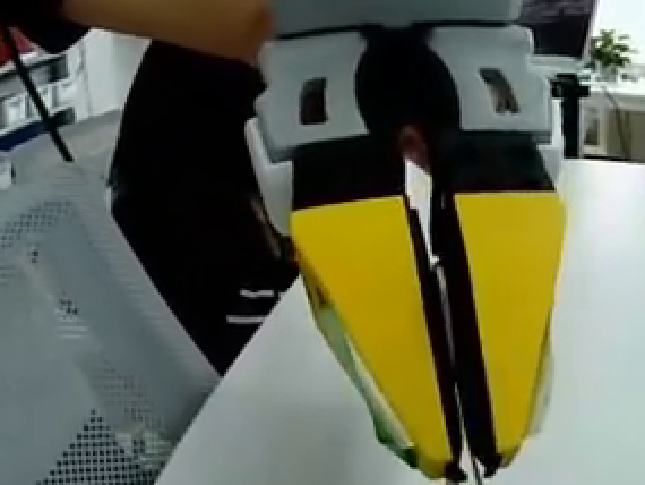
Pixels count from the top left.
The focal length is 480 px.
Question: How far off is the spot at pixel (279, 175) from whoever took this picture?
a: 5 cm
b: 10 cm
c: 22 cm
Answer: b

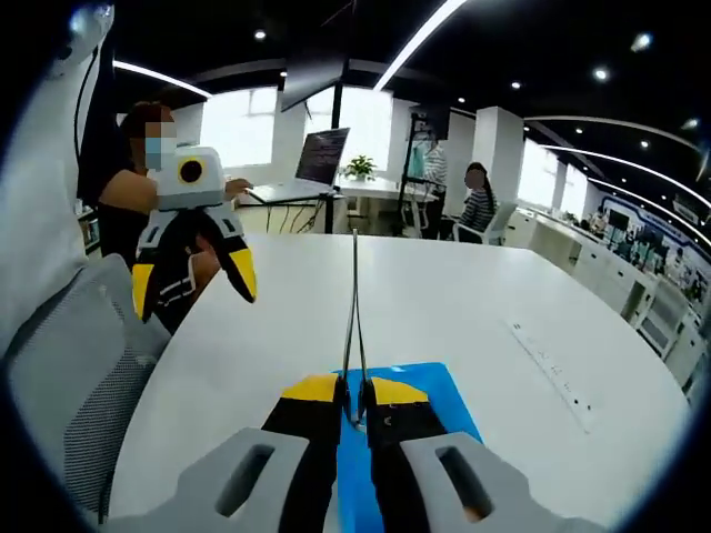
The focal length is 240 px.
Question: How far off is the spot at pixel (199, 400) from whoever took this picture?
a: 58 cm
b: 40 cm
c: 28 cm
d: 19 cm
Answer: d

